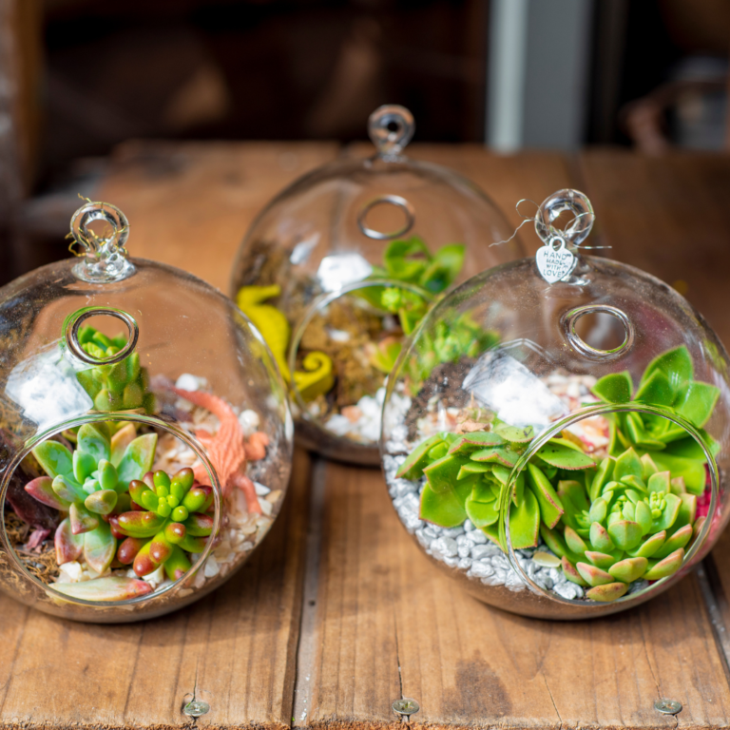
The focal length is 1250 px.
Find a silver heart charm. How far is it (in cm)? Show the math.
Location: (555, 260)
Edge pixels: (552, 283), (557, 236)
Apparent size = √((557 - 552)² + (283 - 236)²) = 47 px
Physical size ≈ 1.5 cm
Depth = focal length · physical size / apparent size = 1250 · 1.5 / 47 = 39.9 cm
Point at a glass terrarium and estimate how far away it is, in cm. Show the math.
Location: (359, 277)
Edge pixels: (297, 436), (411, 117)
Apparent size = √((411 - 297)² + (436 - 117)²) = 339 px
Physical size ≈ 12.8 cm
Depth = focal length · physical size / apparent size = 1250 · 12.8 / 339 = 47.2 cm
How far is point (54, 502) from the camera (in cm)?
37.7
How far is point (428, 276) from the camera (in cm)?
47.0
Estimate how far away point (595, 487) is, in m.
0.377
